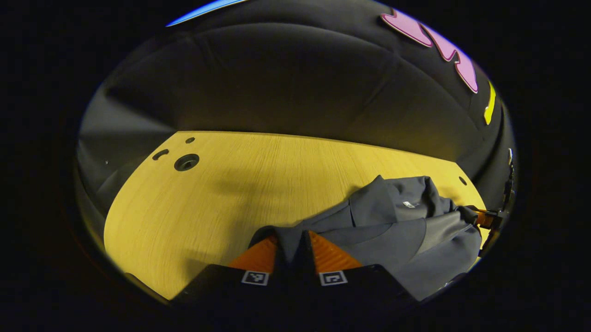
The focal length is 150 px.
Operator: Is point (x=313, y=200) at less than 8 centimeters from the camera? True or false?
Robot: false
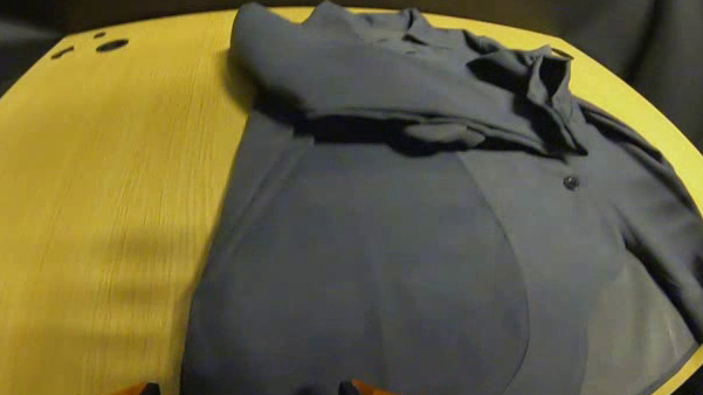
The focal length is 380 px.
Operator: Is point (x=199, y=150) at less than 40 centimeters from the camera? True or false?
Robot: true
